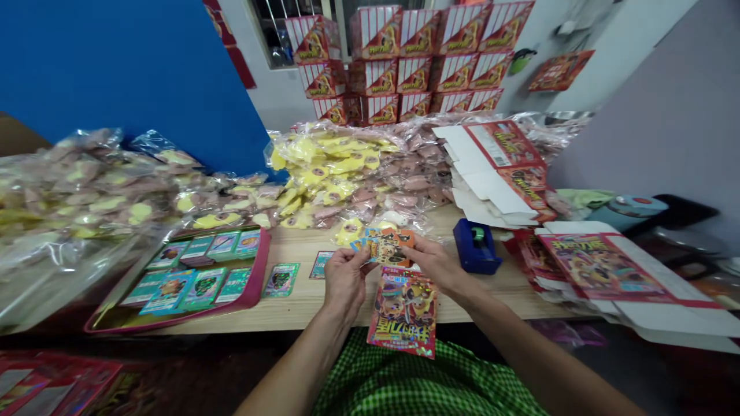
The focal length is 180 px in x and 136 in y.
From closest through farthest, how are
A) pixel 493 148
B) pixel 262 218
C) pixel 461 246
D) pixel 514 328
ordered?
pixel 514 328
pixel 461 246
pixel 493 148
pixel 262 218

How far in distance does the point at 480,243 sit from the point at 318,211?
434 millimetres

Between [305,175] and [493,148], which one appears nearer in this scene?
[493,148]

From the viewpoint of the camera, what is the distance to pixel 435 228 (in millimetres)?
498

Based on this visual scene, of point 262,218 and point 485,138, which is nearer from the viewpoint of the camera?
point 485,138

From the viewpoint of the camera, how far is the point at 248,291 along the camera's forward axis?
1.151 feet

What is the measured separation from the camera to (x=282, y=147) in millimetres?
538

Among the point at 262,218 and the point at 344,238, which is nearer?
the point at 344,238

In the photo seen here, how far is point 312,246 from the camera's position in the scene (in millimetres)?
490

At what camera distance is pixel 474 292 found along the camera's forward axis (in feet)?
0.754

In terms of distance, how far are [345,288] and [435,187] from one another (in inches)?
19.54

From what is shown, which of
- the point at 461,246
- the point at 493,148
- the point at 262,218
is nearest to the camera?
the point at 461,246

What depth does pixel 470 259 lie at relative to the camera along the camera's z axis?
0.393 m

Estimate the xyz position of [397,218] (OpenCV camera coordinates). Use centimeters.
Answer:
(9.5, 3.9, 52.0)

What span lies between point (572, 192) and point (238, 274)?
0.883 metres

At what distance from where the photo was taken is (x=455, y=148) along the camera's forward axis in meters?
0.478

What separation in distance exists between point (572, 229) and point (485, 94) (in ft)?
3.104

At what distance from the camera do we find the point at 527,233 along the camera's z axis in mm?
428

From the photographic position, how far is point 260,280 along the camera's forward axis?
1.316 feet

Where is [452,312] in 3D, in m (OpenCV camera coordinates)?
(0.166, 0.256, 0.338)

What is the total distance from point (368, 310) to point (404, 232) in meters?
0.214

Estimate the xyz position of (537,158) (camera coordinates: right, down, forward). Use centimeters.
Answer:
(46.9, -18.2, 49.1)

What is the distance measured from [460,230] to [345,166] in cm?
41.0
